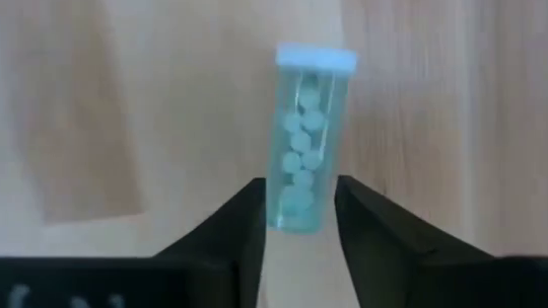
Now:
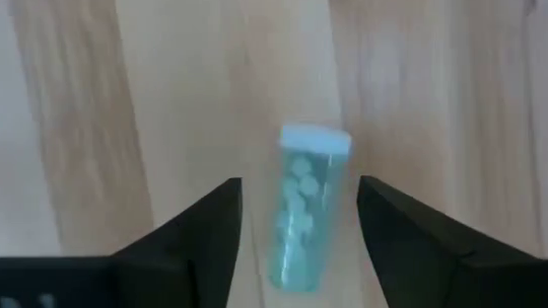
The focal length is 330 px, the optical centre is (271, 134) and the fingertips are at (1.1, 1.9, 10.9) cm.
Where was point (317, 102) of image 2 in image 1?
[315, 18]
